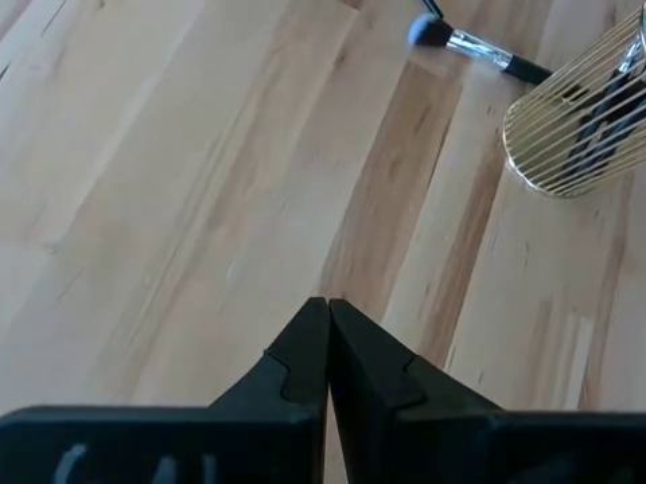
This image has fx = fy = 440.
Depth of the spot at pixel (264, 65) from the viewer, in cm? 27.4
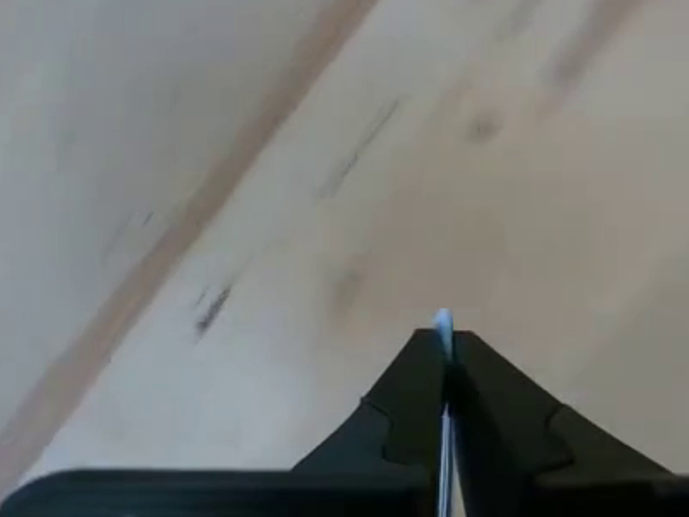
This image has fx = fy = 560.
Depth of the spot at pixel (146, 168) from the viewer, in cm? 12.1
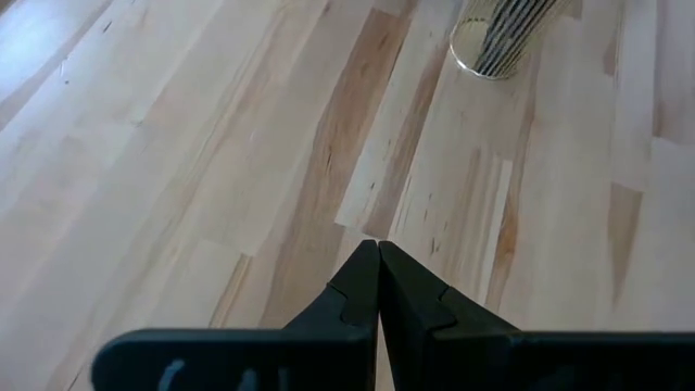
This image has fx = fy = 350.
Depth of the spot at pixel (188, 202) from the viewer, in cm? 27.0
